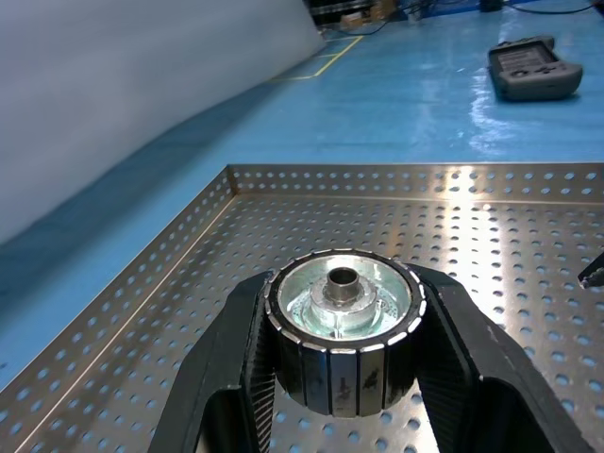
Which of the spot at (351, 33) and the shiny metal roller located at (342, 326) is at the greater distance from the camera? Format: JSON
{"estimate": "spot at (351, 33)"}
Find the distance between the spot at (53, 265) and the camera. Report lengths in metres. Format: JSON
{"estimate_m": 0.415}
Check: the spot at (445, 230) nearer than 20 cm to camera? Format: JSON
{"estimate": false}
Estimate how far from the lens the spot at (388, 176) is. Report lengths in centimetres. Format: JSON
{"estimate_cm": 37.3}
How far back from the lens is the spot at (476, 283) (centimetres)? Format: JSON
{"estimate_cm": 27.4}
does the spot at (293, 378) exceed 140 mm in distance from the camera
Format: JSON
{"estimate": false}
